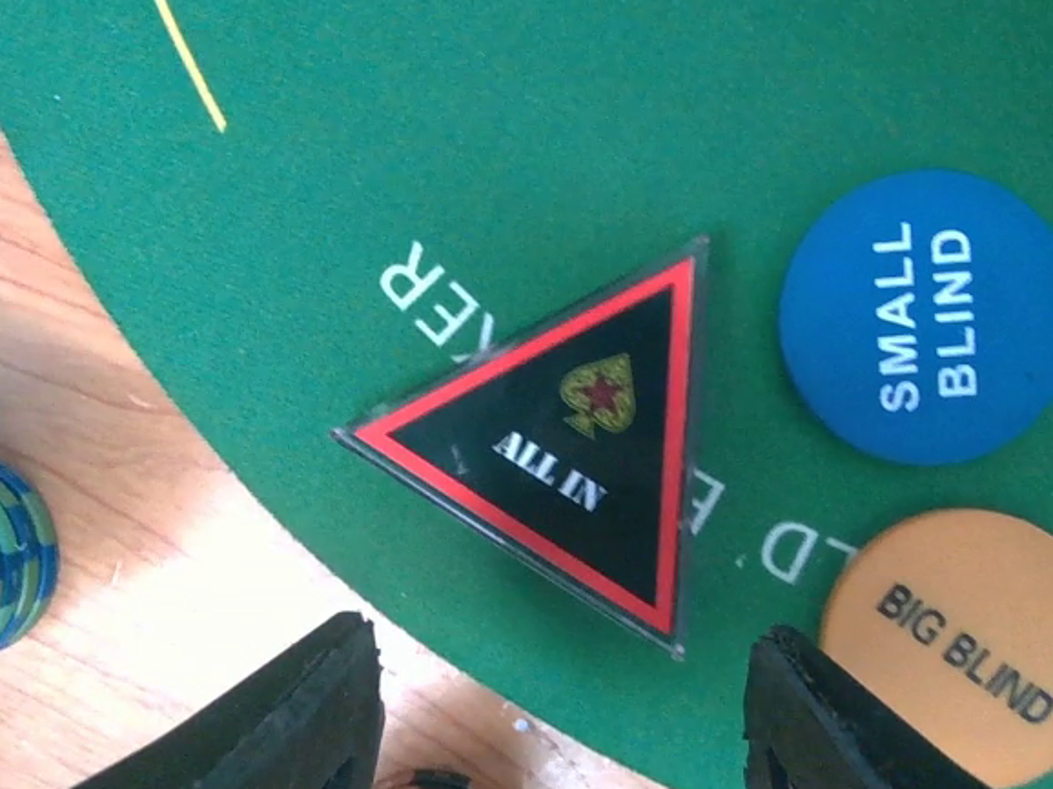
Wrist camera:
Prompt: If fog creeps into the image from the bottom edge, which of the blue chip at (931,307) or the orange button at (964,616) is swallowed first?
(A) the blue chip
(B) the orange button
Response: B

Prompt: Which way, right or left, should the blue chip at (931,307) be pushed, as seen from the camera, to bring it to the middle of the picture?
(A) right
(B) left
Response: B

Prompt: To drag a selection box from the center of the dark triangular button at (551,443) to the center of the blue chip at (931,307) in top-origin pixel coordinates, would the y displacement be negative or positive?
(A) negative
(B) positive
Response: A

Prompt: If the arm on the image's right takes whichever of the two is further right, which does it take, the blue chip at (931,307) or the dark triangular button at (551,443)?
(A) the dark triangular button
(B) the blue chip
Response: B

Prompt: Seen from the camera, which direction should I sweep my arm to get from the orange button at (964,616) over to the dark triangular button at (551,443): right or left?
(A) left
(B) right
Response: A

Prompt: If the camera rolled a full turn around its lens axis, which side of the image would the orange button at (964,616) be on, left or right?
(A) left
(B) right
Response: B

